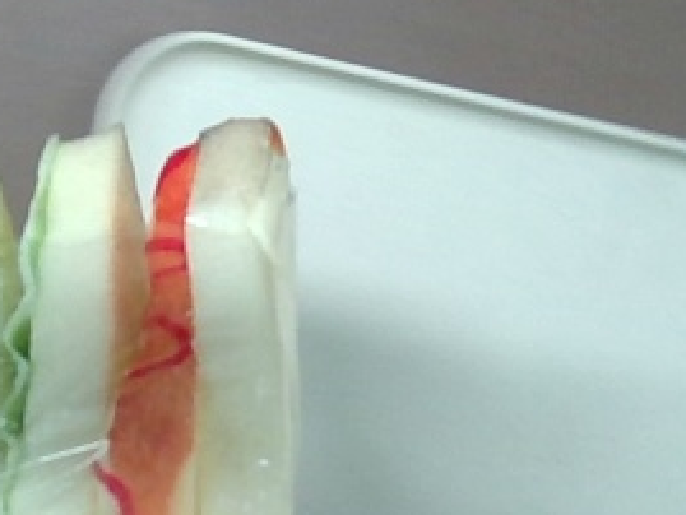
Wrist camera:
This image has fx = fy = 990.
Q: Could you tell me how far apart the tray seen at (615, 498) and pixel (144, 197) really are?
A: About 213 mm
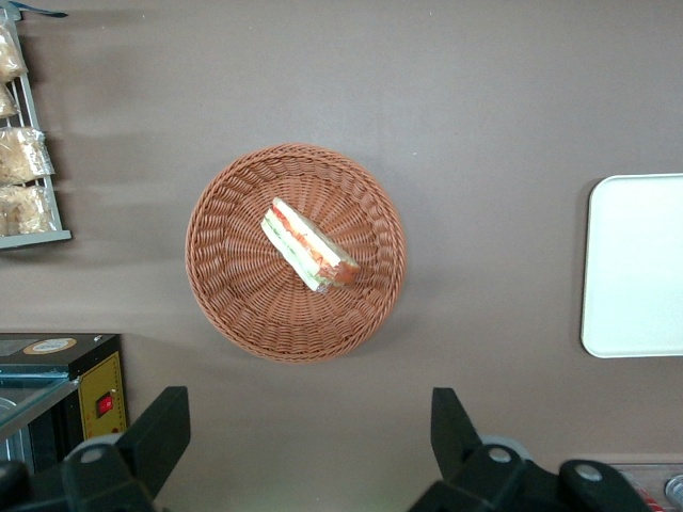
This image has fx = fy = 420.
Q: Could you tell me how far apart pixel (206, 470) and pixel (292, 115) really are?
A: About 565 mm
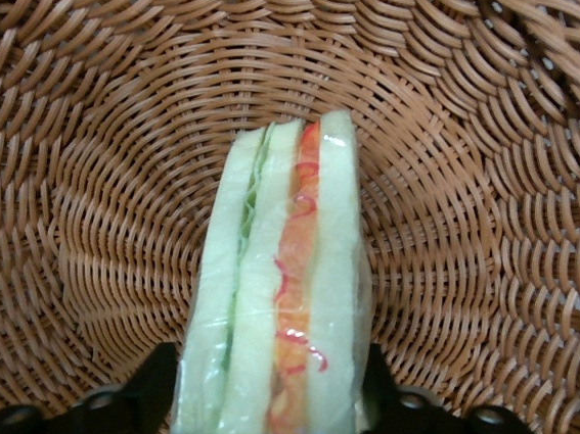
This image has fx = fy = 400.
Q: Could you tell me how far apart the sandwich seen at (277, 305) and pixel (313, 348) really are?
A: About 15 mm
